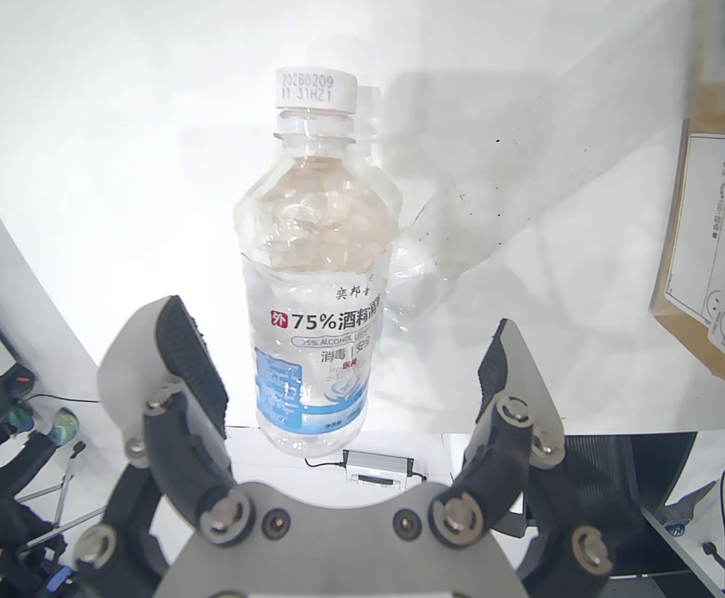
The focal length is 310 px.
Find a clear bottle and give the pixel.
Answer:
(310, 272)

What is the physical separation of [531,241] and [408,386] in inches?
4.67

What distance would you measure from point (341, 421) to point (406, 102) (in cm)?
14.4

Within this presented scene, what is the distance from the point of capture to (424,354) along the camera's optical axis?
19.8 cm

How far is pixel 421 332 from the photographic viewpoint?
19.0 centimetres

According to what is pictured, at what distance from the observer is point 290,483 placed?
1368 mm

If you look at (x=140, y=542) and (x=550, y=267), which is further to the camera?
(x=550, y=267)

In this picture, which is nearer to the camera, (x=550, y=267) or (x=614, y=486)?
(x=550, y=267)

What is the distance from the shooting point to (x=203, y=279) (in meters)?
0.19

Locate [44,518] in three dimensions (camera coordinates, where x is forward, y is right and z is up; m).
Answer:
(1.645, -2.037, -1.410)

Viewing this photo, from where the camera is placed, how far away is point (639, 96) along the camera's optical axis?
0.12 metres

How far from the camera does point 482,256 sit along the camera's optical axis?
162 mm

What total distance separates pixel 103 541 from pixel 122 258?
187 millimetres

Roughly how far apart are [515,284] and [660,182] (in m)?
0.07

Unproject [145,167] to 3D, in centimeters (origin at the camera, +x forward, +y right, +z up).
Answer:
(15.9, -11.9, 7.2)

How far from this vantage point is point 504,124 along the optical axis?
0.13m

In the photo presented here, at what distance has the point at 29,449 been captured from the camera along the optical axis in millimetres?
1290

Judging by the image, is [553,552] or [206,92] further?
[206,92]
